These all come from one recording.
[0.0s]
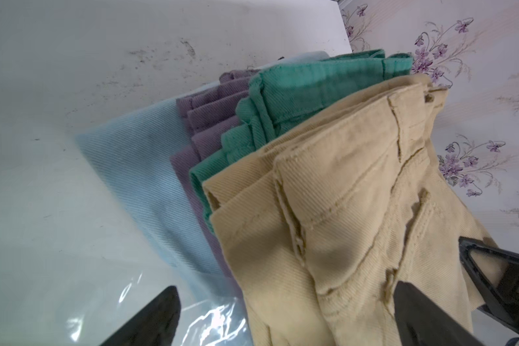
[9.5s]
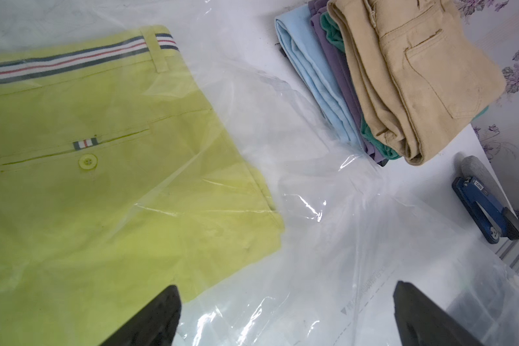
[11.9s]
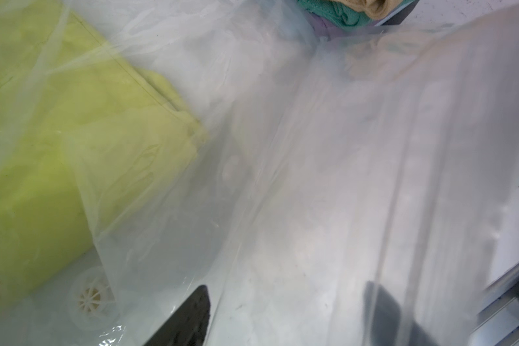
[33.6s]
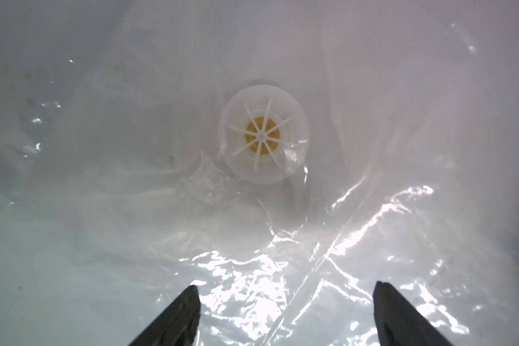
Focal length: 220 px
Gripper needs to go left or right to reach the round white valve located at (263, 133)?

left

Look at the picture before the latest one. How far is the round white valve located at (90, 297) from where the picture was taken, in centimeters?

22.0

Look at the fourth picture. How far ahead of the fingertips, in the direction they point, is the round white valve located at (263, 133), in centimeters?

6.8

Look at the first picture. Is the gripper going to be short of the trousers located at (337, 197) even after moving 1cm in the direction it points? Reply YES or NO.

YES.

